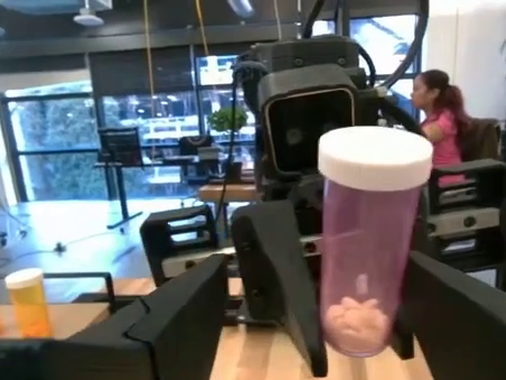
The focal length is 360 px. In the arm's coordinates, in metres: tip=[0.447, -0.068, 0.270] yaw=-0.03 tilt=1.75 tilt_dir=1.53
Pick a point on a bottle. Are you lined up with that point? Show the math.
Bottle: at (366, 247)
Going straight down, the gripper lands at: (313, 334)
Offset right in the picture ≈ 0.013 m
Offset up in the picture ≈ -0.019 m (measured in the arm's xy plane; from this camera angle, the point appears above the landing spot)
Picture right, in the arm's axes = (cos(yaw), sin(yaw)) = (cos(-0.03), sin(-0.03)) = (1.000, -0.030)
Picture up, in the arm's axes = (-sin(yaw), cos(yaw)) = (0.030, 1.000)
Move = offset right · picture right + offset up · picture up = 0.013 · (1.000, -0.030) + (-0.019) · (0.030, 1.000) = (0.012, -0.019) m
Target = tip + move = (0.447, -0.068) + (0.012, -0.019) = (0.459, -0.087) m
Distance to move = √(0.012² + (-0.019)²) = 0.022 m
Lined up (within 0.02 m)? 0.022 ≥ 0.02, so no
